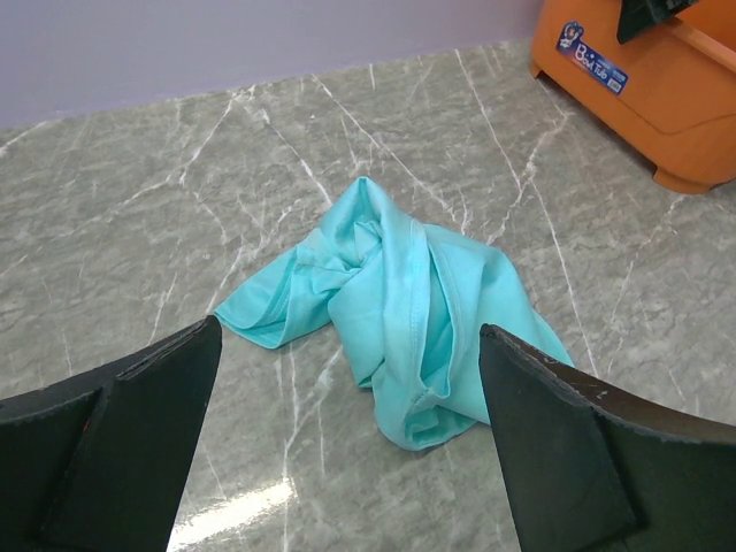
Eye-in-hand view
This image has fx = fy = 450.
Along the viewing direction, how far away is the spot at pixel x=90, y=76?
540 mm

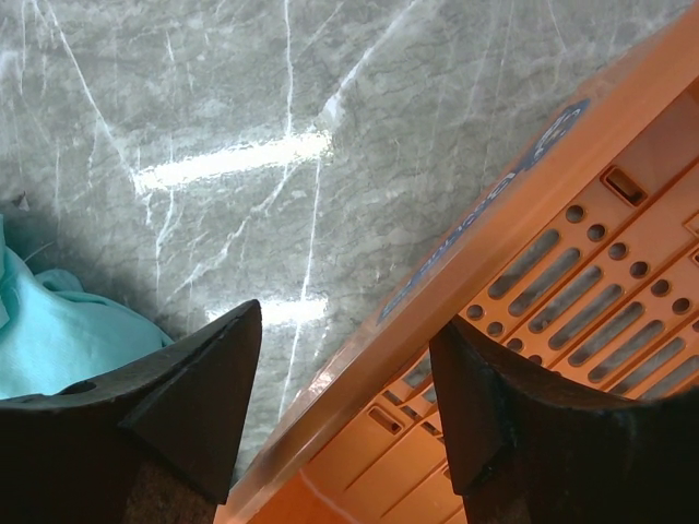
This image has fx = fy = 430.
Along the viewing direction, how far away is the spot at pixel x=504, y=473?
73 mm

